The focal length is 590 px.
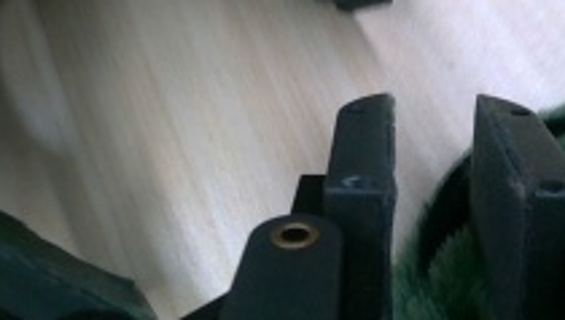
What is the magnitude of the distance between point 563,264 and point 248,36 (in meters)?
0.10

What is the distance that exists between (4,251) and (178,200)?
0.04 metres

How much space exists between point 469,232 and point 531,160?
0.02 meters

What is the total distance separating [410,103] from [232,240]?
0.165ft

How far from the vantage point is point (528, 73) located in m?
0.13

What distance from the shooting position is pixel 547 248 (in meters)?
0.07

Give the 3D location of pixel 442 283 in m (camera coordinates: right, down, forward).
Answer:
(0.025, 0.019, 0.091)

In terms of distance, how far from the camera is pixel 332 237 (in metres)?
0.07

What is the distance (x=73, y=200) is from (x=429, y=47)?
9.0cm

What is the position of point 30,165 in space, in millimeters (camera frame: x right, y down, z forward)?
(-59, 1, 150)

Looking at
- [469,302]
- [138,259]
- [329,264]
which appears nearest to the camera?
[329,264]

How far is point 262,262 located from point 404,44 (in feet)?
0.29

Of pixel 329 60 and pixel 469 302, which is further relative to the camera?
pixel 329 60

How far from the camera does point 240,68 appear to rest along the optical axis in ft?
0.48

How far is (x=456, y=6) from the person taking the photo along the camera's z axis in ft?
0.45

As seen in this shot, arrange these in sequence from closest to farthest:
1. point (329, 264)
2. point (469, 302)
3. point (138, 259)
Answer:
1. point (329, 264)
2. point (469, 302)
3. point (138, 259)

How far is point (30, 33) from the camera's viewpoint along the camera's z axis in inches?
6.39

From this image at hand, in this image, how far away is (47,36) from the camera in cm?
16.1

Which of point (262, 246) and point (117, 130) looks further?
point (117, 130)

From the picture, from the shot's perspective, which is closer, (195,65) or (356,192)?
(356,192)

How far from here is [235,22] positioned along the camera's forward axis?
5.90 inches

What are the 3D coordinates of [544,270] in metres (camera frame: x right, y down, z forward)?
(0.031, 0.013, 0.068)

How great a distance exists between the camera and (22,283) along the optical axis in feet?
0.34
